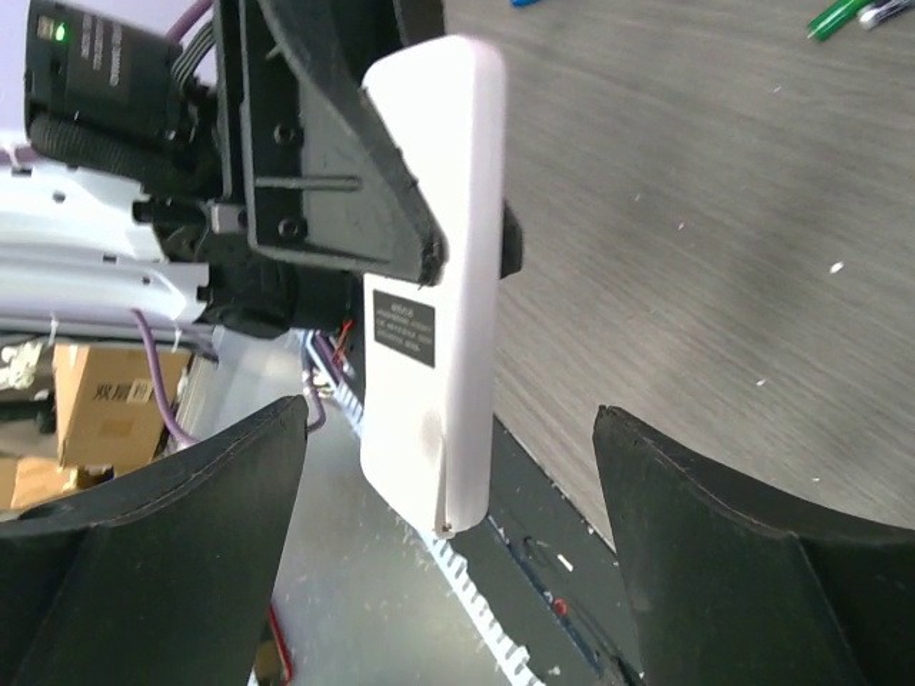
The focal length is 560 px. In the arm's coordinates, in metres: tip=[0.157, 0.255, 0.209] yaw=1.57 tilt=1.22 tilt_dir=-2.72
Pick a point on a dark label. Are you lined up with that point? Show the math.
Dark label: pixel (405, 322)
Spot straight below the gripper: (449, 410)
Error right in the image ~ -0.013 m
Error up in the image ~ 0.025 m
Image right, in the arm's axes = (cos(yaw), sin(yaw)) = (cos(1.57), sin(1.57)) = (0.001, 1.000)
Image up, in the arm's axes = (-sin(yaw), cos(yaw)) = (-1.000, 0.001)
Move = error right * image right + error up * image up = -0.013 * (0.001, 1.000) + 0.025 * (-1.000, 0.001) = (-0.025, -0.013) m
Goal = tip + move = (0.157, 0.255) + (-0.025, -0.013) = (0.132, 0.242) m
Length of the move = sqrt((-0.025)**2 + (-0.013)**2) = 0.028 m
Lined up (within 0.02 m)? 0.028 >= 0.02, so no
